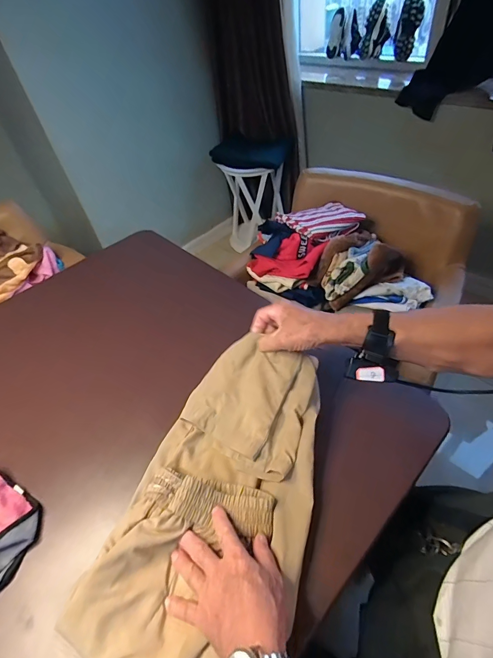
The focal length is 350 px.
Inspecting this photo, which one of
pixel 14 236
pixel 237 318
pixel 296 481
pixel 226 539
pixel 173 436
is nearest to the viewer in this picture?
pixel 226 539

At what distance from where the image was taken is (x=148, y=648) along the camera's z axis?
0.42 m

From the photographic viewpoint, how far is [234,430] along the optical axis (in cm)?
59.2

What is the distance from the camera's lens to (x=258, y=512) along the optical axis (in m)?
0.48

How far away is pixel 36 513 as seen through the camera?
21.72 inches

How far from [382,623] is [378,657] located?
4.0 cm

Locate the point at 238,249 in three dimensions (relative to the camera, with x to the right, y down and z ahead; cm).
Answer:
(-4.8, -53.8, 233.2)

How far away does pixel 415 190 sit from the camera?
1039 millimetres

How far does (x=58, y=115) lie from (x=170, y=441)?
163.5cm

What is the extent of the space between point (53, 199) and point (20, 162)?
0.782 ft

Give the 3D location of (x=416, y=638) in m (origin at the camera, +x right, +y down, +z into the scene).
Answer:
(0.207, 0.372, 0.432)

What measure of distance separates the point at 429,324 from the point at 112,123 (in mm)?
1807

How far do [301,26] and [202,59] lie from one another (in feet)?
1.85

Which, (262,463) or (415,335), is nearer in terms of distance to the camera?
(415,335)

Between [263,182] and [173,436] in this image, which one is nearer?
[173,436]

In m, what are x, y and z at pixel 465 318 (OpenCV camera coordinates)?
(0.280, -0.015, 0.436)

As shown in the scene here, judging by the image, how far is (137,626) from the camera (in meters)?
0.44

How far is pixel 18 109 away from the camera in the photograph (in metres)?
1.69

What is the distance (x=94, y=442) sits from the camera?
25.83 inches

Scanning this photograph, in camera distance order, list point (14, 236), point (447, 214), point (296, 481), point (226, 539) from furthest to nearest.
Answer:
point (14, 236), point (447, 214), point (296, 481), point (226, 539)

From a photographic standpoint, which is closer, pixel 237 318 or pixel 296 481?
pixel 296 481

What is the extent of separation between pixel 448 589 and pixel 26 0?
6.461ft

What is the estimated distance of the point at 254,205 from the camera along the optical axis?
2039 mm
